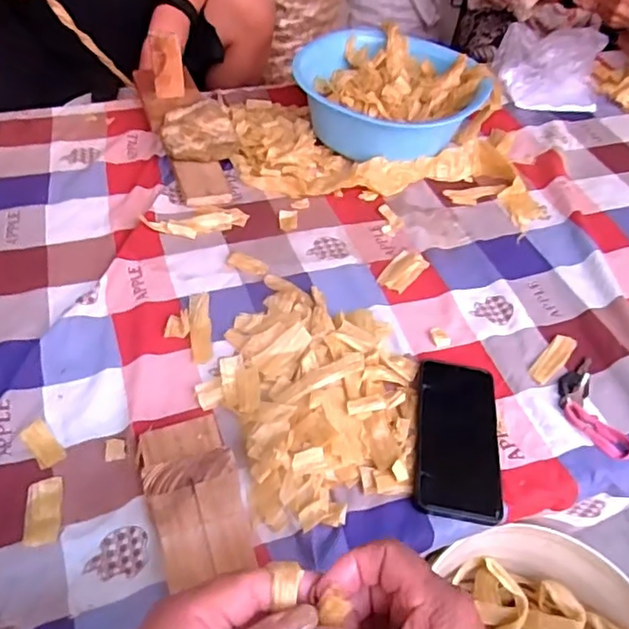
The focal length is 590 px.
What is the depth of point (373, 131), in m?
0.835
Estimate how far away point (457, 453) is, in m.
0.558
